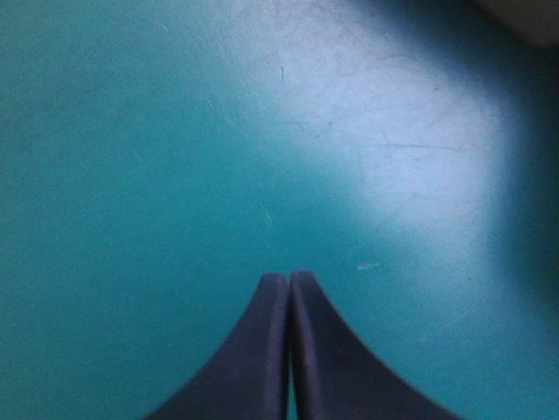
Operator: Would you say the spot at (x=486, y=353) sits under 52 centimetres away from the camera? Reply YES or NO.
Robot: YES.
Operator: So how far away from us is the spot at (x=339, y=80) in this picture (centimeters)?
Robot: 21.4 centimetres.
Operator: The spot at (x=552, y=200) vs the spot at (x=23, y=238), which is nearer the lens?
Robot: The spot at (x=552, y=200).
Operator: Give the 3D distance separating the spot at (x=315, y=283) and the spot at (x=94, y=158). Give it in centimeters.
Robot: 16.4 centimetres.
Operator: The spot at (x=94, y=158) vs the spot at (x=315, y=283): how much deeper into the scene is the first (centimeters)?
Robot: 12.3 centimetres.
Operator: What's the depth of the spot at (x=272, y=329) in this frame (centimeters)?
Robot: 9.0 centimetres.
